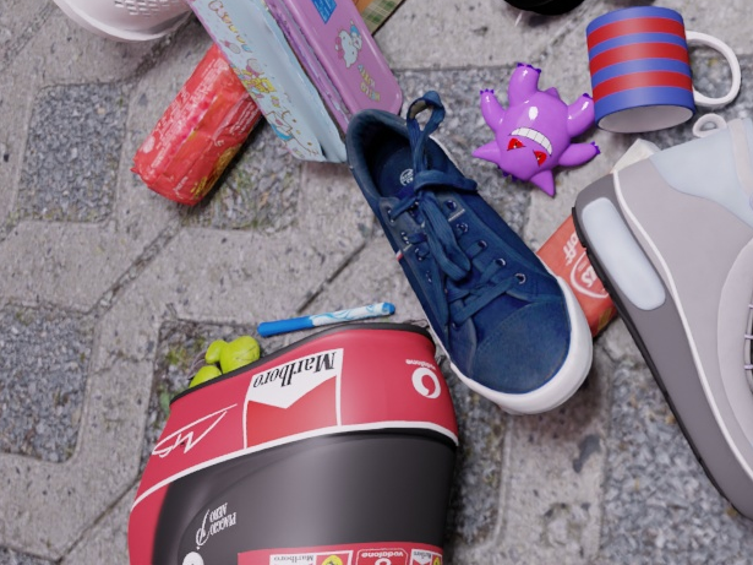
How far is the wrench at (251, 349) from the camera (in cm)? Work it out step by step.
Edge pixels: (194, 373), (427, 331)
Physical span across the view ≈ 20.6 cm
Span in pixels = √((427 − 194)² + (373 − 331)²) = 237 px
Focal length ≈ 1120 px
Depth = focal length × physical span / span in pixels = 1120 × 20.6 / 237 = 97.4 cm
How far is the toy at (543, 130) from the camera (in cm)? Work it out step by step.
Edge pixels: (479, 93), (598, 154)
Physical span across the view ≈ 10.6 cm
Span in pixels = √((598 − 479)² + (154 − 93)²) = 134 px
Depth = focal length × physical span / span in pixels = 1120 × 10.6 / 134 = 88.6 cm
